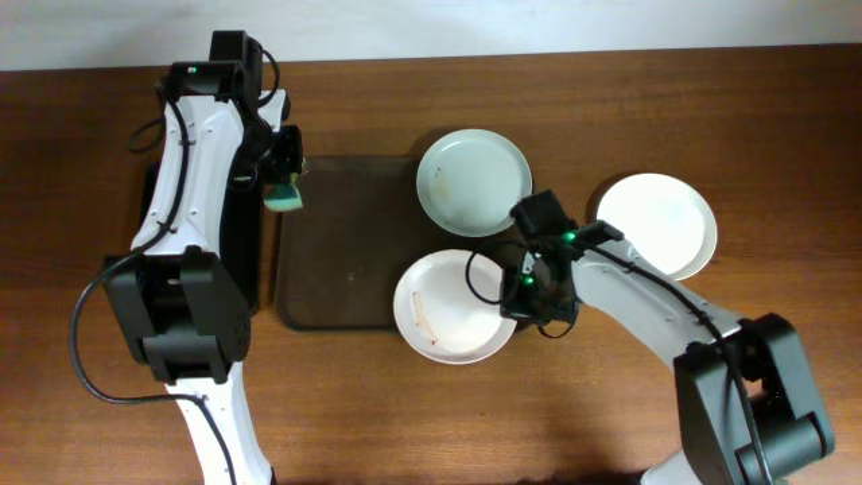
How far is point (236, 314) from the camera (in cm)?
55.4
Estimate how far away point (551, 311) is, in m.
0.794
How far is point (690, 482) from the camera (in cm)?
56.9
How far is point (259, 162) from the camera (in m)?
0.762
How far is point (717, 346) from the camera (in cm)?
47.1
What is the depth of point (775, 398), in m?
0.478
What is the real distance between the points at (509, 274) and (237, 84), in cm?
40.8
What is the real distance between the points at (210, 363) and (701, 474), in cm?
42.4
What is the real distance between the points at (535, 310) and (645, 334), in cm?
25.9
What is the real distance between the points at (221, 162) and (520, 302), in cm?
41.1
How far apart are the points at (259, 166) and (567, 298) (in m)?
0.414
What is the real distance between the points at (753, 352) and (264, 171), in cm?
58.1
